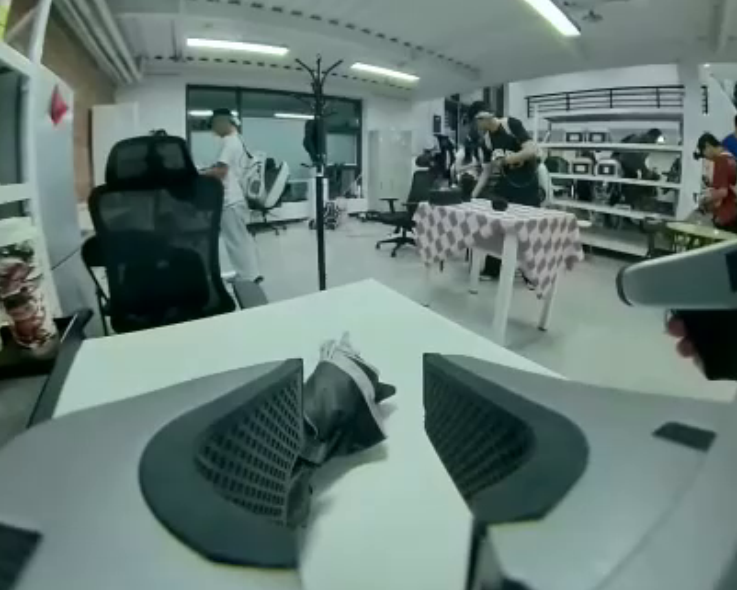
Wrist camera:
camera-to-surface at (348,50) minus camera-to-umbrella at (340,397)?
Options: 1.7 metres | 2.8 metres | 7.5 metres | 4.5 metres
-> 2.8 metres
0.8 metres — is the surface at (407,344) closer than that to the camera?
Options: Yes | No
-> Yes
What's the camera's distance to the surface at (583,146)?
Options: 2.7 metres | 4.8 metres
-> 2.7 metres
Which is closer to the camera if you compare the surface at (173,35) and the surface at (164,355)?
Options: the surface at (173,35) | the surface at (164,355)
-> the surface at (164,355)
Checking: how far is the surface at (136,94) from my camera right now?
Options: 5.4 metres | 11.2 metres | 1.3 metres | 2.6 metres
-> 2.6 metres
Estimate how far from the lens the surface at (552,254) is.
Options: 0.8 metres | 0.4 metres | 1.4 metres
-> 1.4 metres
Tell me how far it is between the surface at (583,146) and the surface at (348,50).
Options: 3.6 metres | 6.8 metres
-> 3.6 metres
